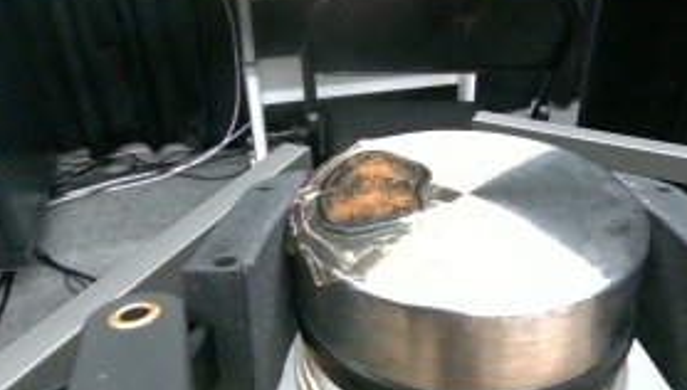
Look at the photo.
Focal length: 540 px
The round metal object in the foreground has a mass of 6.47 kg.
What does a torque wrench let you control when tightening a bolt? How much turning force is applied
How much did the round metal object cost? Can't tell from the photo
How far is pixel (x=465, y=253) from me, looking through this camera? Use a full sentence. The camera is separated from pixel (x=465, y=253) by 7.3 centimetres.
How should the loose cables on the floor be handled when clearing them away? Gently, without yanking them
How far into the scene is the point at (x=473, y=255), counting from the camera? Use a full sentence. Seen from the camera, the point at (x=473, y=255) lies at a depth of 7.3 centimetres.
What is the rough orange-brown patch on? It is on the top of the round, shiny metal object.
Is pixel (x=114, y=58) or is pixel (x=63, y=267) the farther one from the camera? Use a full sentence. Looking at pixel (x=114, y=58) and pixel (x=63, y=267), the one further back is pixel (x=114, y=58).
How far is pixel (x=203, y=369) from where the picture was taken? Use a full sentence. Seen from the camera, pixel (x=203, y=369) lies at a depth of 7.3 centimetres.
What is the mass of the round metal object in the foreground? The round metal object has a mass of 6.47 kg.
